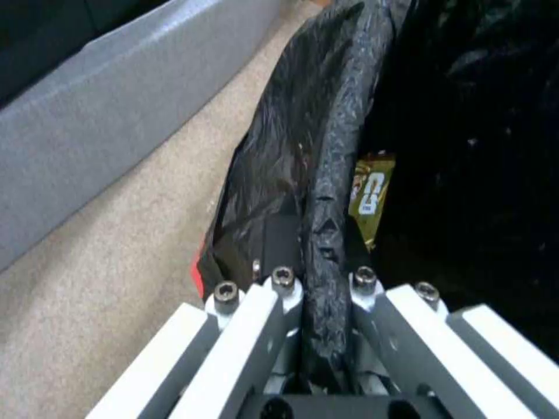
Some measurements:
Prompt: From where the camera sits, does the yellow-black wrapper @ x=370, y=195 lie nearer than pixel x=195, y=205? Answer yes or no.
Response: yes

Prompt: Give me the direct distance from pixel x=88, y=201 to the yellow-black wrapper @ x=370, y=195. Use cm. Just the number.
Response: 50.0

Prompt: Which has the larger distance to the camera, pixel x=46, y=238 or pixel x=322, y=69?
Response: pixel x=46, y=238

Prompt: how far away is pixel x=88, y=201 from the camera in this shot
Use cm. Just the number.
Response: 50.7

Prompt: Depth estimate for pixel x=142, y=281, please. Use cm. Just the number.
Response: 45.5

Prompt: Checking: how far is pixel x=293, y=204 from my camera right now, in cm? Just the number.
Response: 12.6

